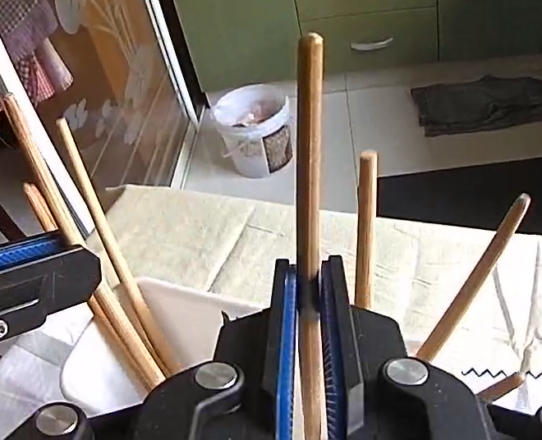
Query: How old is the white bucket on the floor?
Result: The photo can't tell me how old the bucket is.
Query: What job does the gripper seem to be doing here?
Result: Handling a thin wooden stick
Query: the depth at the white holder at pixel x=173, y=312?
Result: 0.7ft
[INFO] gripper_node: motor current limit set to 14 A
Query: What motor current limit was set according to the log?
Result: The log says the motor current limit was set to 14 A.
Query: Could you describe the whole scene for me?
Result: A black and blue gripper has a thin wooden stick upright between its fingers, with more sticks around it and a white container below. They are over a surface with a cream-coloured cover. Beyond it are a pale tiled floor with a white bucket and a dark mat, and green cabinets at the back.
